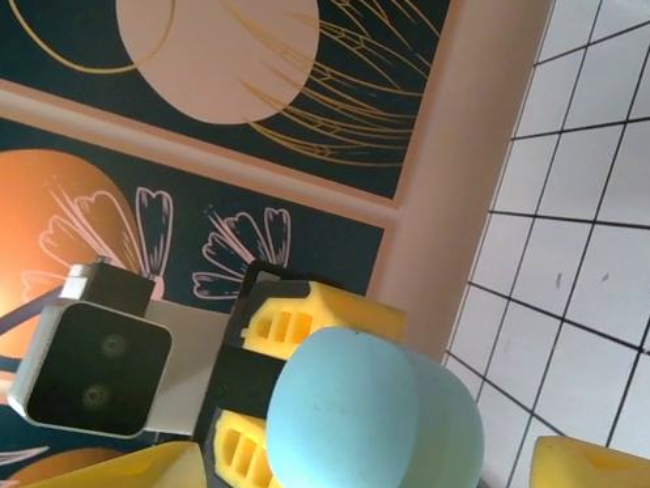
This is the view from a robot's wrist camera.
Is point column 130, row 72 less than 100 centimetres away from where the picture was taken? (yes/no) Yes.
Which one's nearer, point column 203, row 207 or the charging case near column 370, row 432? The charging case near column 370, row 432.
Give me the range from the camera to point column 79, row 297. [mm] Approximately 195 millimetres.
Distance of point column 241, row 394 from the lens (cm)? Approximately 20.2 centimetres.
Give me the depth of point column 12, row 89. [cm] Approximately 64.8 centimetres.
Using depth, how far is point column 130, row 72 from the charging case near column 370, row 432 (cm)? Approximately 67.3 centimetres.
